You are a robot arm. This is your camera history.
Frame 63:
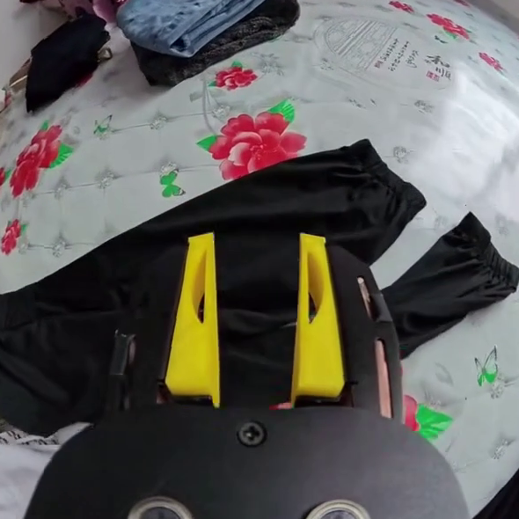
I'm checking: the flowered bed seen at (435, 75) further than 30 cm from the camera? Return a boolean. True
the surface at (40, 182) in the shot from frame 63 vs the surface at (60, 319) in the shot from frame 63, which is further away The surface at (40, 182) in the shot from frame 63
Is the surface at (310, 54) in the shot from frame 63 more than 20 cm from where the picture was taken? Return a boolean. True
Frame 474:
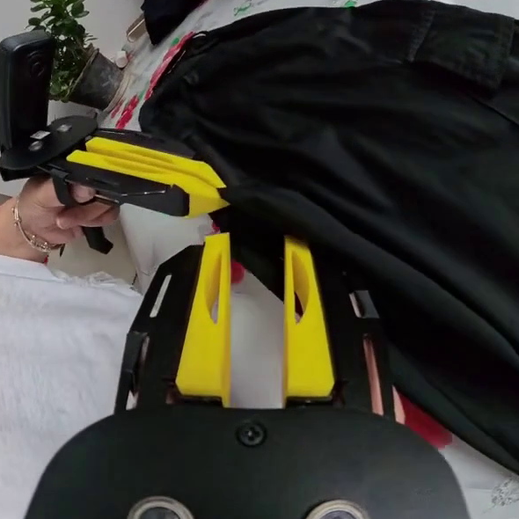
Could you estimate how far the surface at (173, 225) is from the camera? 32.7 cm
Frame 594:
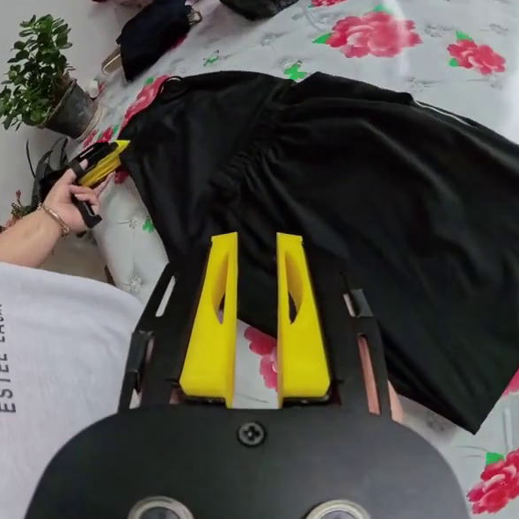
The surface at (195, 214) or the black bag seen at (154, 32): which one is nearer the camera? The surface at (195, 214)
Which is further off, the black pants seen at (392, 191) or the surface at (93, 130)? The surface at (93, 130)
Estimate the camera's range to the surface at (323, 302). 8.4 cm
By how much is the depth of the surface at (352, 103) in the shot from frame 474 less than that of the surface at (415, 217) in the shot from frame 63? 13.5 cm
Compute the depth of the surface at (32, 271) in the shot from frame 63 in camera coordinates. 36.1 cm
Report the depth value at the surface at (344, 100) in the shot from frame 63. 37.8 cm
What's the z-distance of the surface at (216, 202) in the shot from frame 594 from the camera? 33.4 cm
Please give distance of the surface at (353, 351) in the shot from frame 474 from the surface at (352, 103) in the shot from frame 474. 20.1 cm
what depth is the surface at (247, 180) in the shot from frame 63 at 35.5 cm
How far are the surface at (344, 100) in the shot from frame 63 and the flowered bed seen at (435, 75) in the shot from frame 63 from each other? 27.0 cm
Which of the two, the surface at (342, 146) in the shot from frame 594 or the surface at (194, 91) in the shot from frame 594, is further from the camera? The surface at (194, 91) in the shot from frame 594
